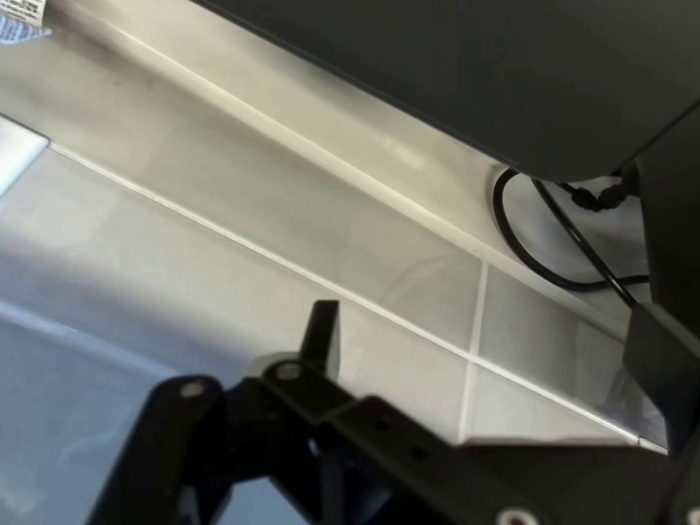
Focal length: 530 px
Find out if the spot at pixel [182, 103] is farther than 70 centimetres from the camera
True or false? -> false
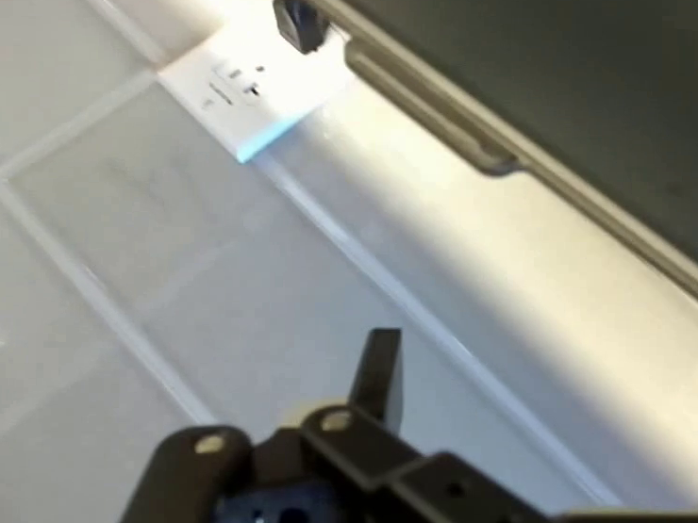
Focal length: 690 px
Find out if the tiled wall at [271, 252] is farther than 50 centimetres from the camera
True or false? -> false
